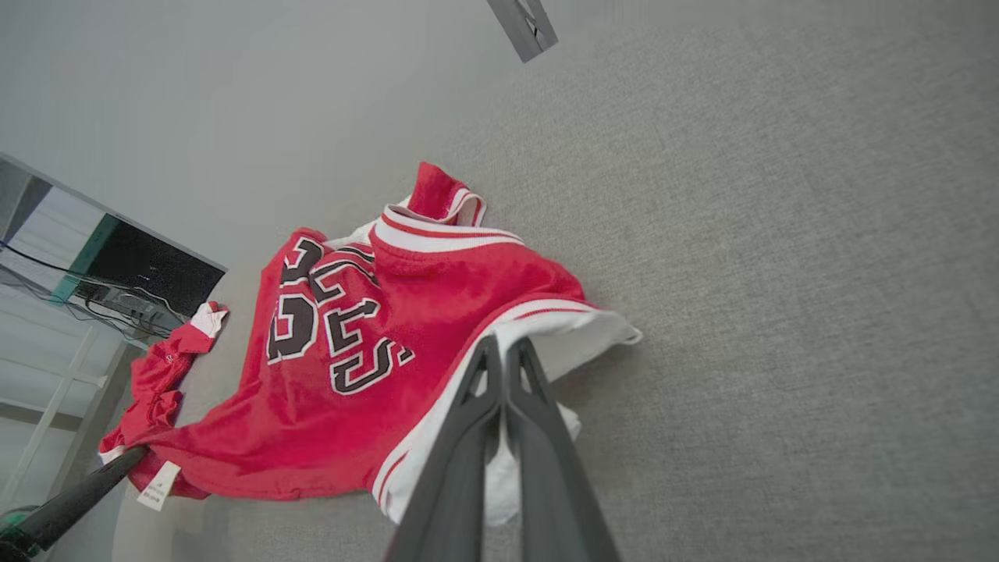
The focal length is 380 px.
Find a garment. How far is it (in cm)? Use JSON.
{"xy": [383, 299], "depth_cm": 22.9}
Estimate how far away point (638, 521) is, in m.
0.150
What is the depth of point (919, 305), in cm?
12.7
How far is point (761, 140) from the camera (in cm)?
18.4
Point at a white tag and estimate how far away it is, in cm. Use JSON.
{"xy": [154, 494], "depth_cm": 26.0}
